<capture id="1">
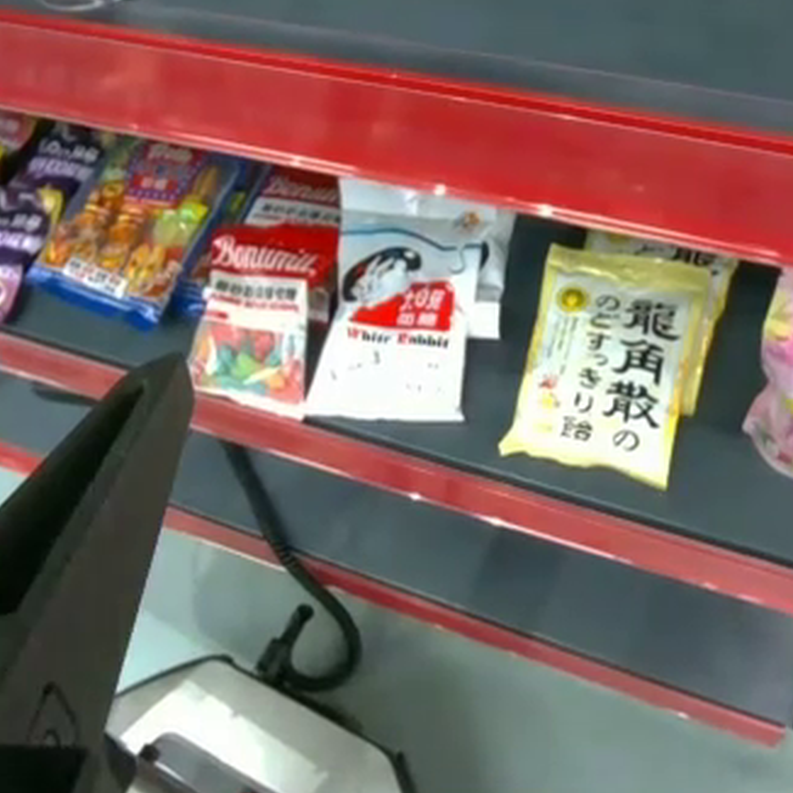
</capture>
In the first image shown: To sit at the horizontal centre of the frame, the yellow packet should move left.
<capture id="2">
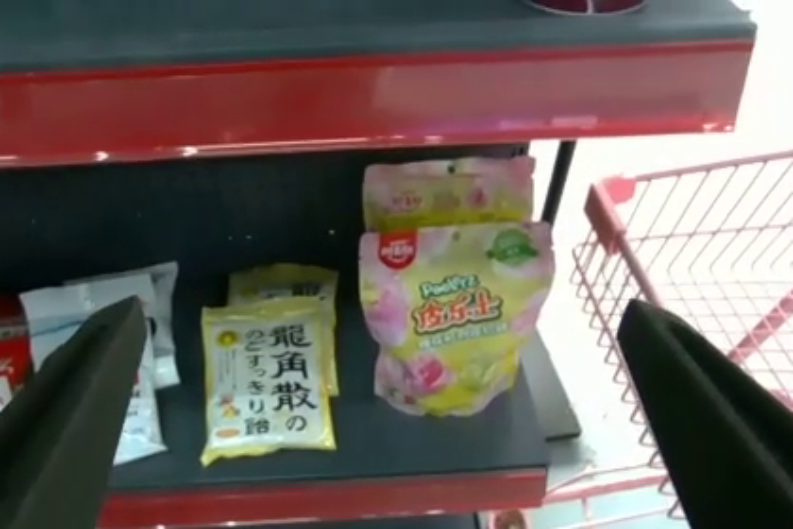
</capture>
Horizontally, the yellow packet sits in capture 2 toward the left.
